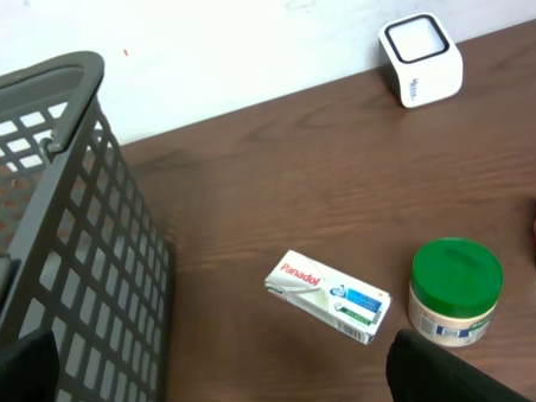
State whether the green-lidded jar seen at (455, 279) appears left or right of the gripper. right
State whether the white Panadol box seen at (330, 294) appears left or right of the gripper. right
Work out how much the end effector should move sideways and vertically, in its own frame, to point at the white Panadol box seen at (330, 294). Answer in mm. right 108, then down 173
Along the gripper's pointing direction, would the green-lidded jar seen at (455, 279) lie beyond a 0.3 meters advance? no
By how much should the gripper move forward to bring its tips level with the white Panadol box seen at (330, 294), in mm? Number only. 243
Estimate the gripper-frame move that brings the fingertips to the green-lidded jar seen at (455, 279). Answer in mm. right 187, then down 110, then forward 182
